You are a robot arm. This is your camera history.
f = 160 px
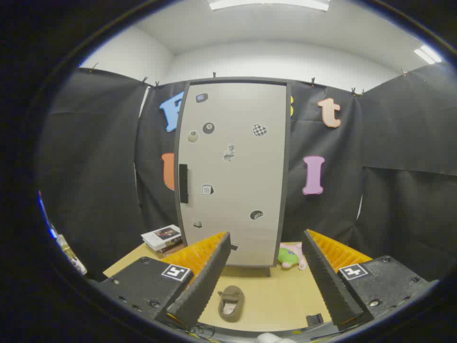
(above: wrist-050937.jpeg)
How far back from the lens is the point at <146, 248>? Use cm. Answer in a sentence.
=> Measured from the camera, the point at <146, 248> is 77.7 centimetres away.
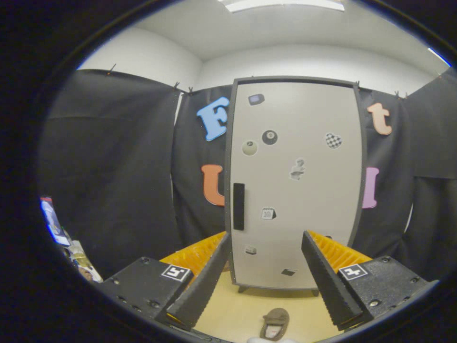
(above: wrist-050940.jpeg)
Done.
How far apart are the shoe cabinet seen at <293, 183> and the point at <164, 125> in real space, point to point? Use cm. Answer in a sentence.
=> As the crow flies, the shoe cabinet seen at <293, 183> to the point at <164, 125> is 110.7 centimetres.
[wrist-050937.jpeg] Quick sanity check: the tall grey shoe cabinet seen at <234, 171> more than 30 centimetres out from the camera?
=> yep
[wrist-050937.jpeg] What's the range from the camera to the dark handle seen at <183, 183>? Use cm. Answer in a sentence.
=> The dark handle seen at <183, 183> lies at roughly 53.3 centimetres from the camera.
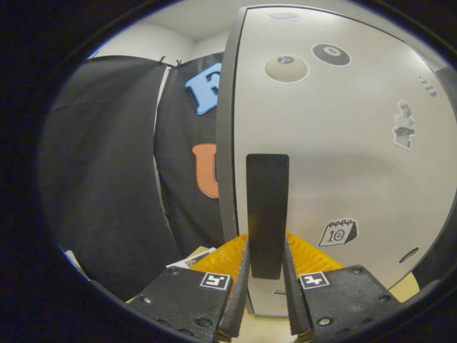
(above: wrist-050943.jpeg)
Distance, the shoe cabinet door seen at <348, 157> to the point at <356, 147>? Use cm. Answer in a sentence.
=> Measured in 3D, the distance from the shoe cabinet door seen at <348, 157> to the point at <356, 147> is 1.5 centimetres.
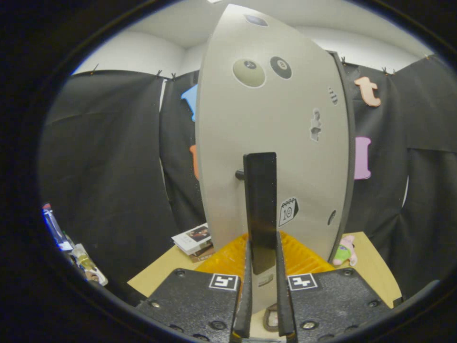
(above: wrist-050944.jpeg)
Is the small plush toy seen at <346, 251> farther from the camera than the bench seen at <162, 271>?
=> nope
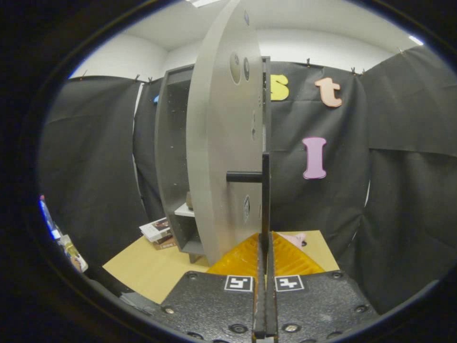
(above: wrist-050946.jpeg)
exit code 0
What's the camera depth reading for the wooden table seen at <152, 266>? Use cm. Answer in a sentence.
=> Measured from the camera, the wooden table seen at <152, 266> is 57.3 centimetres away.
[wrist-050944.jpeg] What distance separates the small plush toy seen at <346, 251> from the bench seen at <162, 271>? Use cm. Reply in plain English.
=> Straight-line distance, the small plush toy seen at <346, 251> to the bench seen at <162, 271>: 87.1 centimetres.
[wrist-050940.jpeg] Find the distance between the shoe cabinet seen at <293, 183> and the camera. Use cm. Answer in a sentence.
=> The camera is separated from the shoe cabinet seen at <293, 183> by 36.6 centimetres.
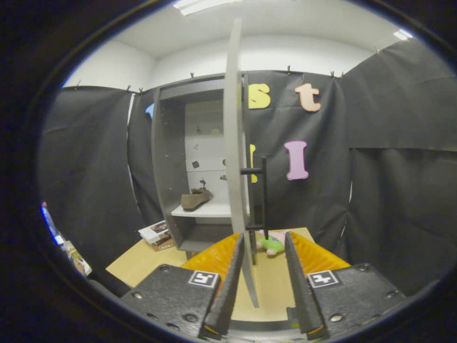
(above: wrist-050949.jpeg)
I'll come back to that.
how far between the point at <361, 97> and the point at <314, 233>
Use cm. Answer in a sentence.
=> In the real scene, the point at <361, 97> and the point at <314, 233> are separated by 128.9 centimetres, point to point.
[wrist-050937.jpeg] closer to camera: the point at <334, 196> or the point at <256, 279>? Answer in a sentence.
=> Between the point at <334, 196> and the point at <256, 279>, the one closer to the camera is the point at <256, 279>.
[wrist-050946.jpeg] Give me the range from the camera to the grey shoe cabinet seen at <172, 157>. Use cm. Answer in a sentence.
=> The distance between the lens and the grey shoe cabinet seen at <172, 157> is 59.2 centimetres.
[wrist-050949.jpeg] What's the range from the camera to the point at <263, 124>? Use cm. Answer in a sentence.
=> Looking through the camera, the point at <263, 124> is about 105.9 centimetres away.
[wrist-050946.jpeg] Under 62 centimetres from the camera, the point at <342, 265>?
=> nope
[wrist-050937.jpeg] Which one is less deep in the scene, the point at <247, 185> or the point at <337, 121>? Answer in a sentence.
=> Measured from the camera, the closer of the point at <247, 185> and the point at <337, 121> is the point at <247, 185>.
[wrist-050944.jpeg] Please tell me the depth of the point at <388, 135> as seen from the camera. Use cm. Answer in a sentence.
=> The camera is separated from the point at <388, 135> by 58.0 centimetres.
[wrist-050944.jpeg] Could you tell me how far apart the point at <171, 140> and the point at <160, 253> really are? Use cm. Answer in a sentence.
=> The actual distance between the point at <171, 140> and the point at <160, 253> is close to 100.1 centimetres.
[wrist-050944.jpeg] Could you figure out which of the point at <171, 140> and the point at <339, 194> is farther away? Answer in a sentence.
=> Between the point at <339, 194> and the point at <171, 140>, the one that lies farther from the camera is the point at <171, 140>.
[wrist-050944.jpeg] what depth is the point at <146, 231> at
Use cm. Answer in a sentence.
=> The distance from the camera to the point at <146, 231> is 96.4 centimetres.
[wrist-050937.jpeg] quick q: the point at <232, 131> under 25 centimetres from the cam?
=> nope
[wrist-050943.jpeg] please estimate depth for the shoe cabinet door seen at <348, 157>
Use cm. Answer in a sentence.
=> In camera coordinates, the shoe cabinet door seen at <348, 157> has a depth of 11.1 centimetres.
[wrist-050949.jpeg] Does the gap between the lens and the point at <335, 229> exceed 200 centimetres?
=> nope
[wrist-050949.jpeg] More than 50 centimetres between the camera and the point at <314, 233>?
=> yep
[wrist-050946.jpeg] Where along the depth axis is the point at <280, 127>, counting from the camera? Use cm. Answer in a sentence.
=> Along the camera's viewing axis, the point at <280, 127> is 94.0 centimetres out.
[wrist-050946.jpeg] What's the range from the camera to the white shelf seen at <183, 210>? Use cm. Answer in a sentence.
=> The z-distance from the camera to the white shelf seen at <183, 210> is 59.0 centimetres.
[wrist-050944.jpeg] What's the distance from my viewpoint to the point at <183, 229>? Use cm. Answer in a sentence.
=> The depth of the point at <183, 229> is 114.6 centimetres.
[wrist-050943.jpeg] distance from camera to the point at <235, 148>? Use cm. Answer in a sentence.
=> The z-distance from the camera to the point at <235, 148> is 14.9 centimetres.
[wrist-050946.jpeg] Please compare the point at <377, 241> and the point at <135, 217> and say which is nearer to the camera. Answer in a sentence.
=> Looking at the point at <377, 241> and the point at <135, 217>, what sits nearer the lens is the point at <377, 241>.
